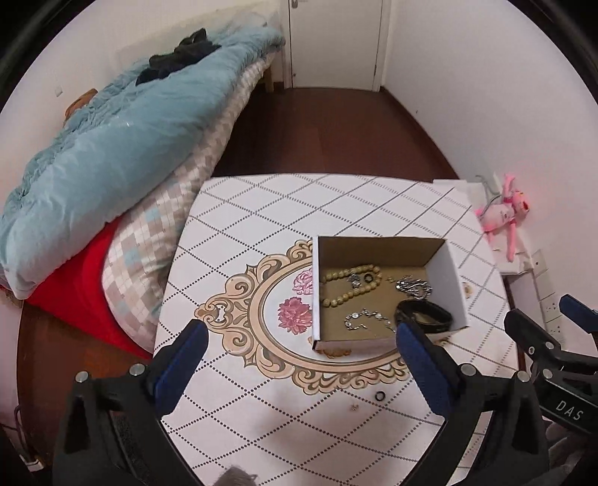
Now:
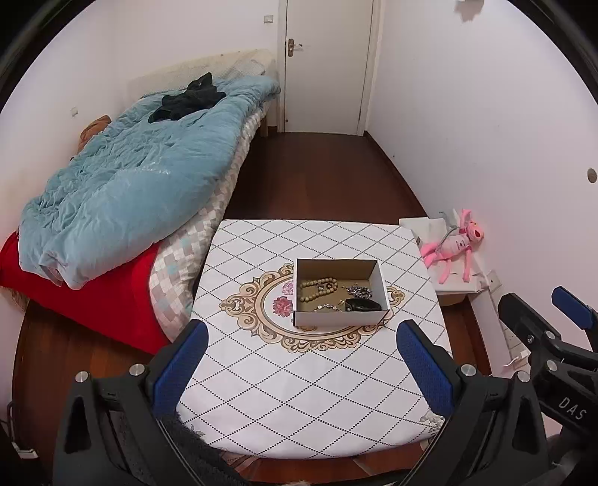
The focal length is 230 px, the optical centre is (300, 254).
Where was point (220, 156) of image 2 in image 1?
[204, 98]
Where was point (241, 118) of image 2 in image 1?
[238, 65]
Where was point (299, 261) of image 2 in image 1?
[322, 239]
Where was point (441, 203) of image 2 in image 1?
[478, 166]
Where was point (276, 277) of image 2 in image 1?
[282, 265]
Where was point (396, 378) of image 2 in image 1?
hidden
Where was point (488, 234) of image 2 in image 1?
[535, 206]
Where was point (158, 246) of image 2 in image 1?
[115, 227]
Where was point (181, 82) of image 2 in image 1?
[174, 43]
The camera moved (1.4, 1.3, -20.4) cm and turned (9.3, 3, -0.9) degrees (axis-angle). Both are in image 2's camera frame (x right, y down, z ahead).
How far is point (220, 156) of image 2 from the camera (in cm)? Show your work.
Match in image 1: (204, 98)
Lens distortion: too large to triangulate
Depth ~ 67.8 cm
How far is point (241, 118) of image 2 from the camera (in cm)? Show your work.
Match in image 1: (238, 65)
Lens distortion: too large to triangulate
Depth ~ 104.5 cm
